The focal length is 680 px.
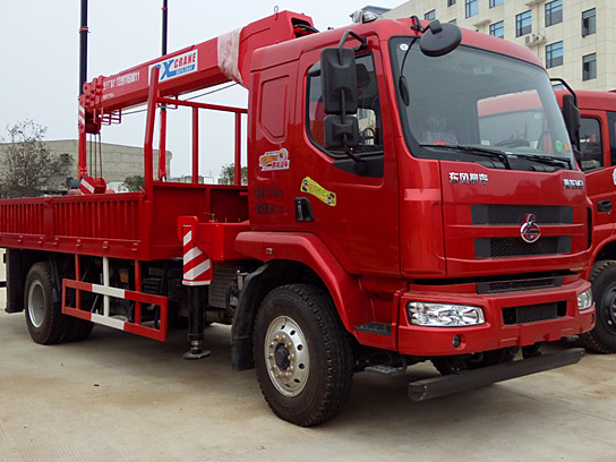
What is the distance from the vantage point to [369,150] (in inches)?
171

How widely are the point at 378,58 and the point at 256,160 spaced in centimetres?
145

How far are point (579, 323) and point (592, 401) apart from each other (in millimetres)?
1135

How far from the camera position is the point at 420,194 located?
3998mm

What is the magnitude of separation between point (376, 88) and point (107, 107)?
509 centimetres

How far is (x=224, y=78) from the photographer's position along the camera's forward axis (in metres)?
6.64

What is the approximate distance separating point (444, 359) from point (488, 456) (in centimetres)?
77

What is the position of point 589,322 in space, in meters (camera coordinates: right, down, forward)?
(1.96, 0.64, 4.63)

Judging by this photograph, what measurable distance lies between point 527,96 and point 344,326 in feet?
6.82

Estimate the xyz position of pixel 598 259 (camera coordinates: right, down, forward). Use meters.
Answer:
(3.07, 0.31, 7.00)

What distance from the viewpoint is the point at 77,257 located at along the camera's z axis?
7.62 m

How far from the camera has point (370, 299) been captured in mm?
4518

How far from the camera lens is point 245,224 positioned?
5651 mm

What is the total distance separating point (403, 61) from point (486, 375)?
82.2 inches

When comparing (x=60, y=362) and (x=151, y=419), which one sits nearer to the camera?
(x=151, y=419)

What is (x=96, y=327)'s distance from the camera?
32.2ft

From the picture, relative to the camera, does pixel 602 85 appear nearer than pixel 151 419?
No

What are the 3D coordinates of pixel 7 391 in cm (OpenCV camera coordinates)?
(-258, 138, 607)

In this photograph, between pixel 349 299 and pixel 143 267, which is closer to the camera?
pixel 349 299

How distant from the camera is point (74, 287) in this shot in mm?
7669

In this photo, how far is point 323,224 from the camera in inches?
186

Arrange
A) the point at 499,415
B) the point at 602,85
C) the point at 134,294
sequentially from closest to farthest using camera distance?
1. the point at 499,415
2. the point at 134,294
3. the point at 602,85

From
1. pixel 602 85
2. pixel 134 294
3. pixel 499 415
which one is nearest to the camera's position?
pixel 499 415
